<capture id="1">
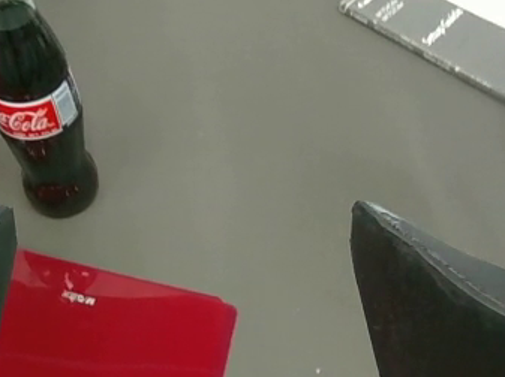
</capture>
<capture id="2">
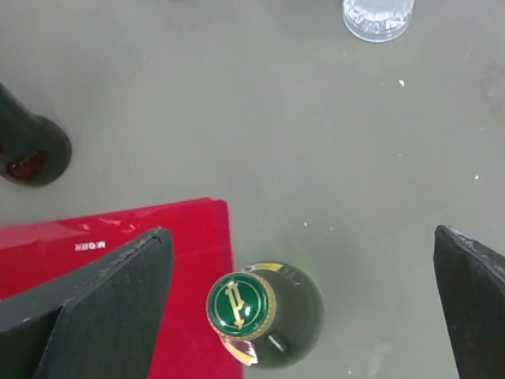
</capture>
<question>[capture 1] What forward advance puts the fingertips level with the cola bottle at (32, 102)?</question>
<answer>6.8 in</answer>
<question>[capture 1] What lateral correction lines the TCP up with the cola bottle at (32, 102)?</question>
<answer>left: 3.7 in</answer>
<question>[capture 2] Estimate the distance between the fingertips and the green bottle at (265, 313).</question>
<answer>2.2 in</answer>
